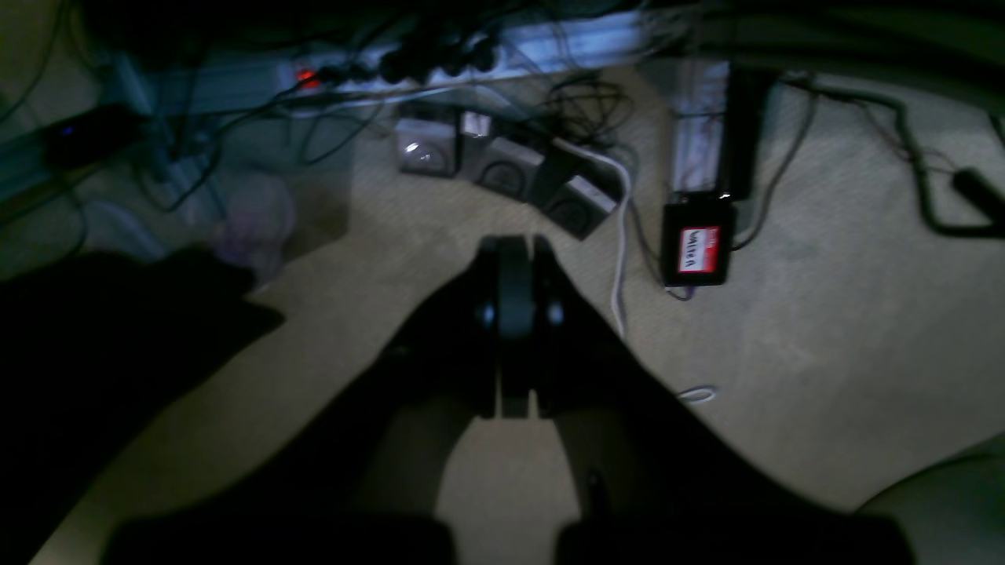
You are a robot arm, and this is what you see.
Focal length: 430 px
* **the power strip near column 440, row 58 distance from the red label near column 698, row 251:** 0.50 metres
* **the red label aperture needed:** 0.06 metres
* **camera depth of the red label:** 0.71 metres
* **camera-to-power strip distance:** 0.59 metres
